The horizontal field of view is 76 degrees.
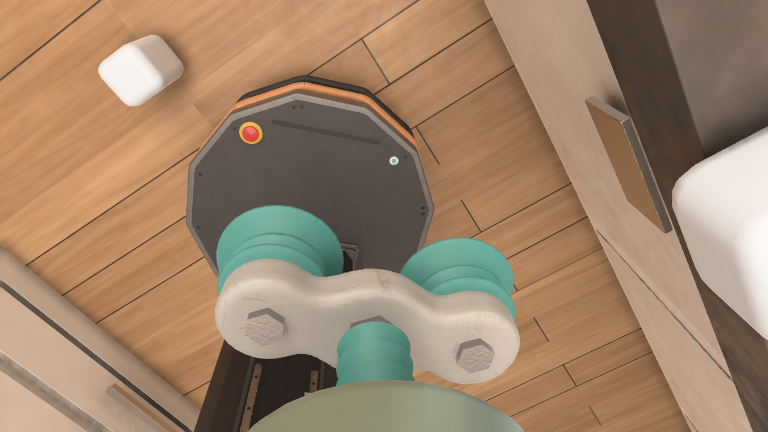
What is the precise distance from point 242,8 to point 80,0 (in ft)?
1.184

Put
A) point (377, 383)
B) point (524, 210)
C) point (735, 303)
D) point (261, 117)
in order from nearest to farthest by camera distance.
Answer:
point (377, 383), point (735, 303), point (261, 117), point (524, 210)

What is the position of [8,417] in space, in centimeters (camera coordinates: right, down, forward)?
(-90.0, 48.3, 117.5)

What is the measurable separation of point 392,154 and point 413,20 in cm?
35.9

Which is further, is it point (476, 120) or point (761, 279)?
point (476, 120)

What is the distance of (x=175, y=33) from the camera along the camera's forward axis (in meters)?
1.158

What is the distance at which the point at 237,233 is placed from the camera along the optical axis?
12.2 centimetres

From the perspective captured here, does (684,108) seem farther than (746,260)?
Yes

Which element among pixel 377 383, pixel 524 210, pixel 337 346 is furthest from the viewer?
pixel 524 210

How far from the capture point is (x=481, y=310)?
4.35 inches

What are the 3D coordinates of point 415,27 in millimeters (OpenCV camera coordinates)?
(76, -455, 1184)

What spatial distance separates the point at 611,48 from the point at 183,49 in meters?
1.031

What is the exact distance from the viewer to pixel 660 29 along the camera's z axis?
34.8 cm

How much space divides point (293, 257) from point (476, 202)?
133.5 centimetres

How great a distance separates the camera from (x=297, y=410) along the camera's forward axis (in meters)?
0.064

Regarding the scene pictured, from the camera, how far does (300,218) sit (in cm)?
12.2

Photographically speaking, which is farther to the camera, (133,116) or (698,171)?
(133,116)

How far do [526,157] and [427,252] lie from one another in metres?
1.300

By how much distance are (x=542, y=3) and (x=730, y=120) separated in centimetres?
38.9

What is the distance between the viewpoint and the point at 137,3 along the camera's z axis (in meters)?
1.124

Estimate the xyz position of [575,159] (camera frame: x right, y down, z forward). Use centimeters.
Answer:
(41.6, -12.3, 106.7)

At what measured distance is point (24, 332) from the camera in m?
1.317

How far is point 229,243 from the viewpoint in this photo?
12.3 centimetres
